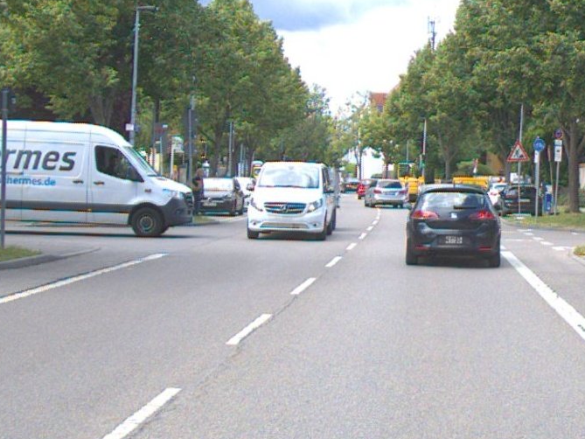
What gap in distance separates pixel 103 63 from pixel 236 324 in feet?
101

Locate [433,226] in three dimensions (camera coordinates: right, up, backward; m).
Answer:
(2.45, -0.11, -24.58)

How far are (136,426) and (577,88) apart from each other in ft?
136

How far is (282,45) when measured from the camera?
2886 inches

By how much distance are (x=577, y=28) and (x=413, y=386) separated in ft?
128

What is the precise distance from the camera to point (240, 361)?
1184 cm

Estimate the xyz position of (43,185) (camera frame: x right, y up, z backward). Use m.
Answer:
(-5.90, 0.79, -34.94)

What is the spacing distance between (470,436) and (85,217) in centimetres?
2728

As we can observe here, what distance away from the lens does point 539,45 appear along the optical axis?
45.8 m

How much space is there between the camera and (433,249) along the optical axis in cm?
2434

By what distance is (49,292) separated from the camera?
18549 millimetres

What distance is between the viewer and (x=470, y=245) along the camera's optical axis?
2439 centimetres

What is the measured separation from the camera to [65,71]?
4153 cm

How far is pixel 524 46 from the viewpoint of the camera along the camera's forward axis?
156 feet

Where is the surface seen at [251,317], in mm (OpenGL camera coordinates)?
(-437, -1023, -15674)

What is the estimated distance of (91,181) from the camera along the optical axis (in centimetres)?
3491
